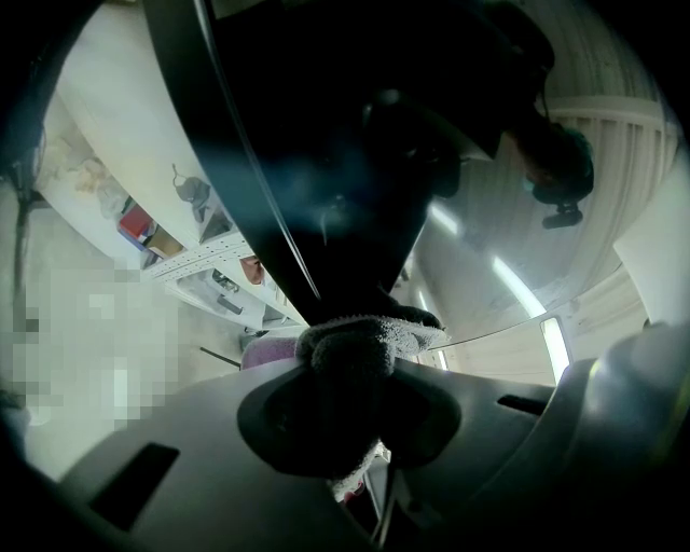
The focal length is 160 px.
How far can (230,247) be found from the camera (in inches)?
17.24

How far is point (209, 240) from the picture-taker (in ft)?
1.324
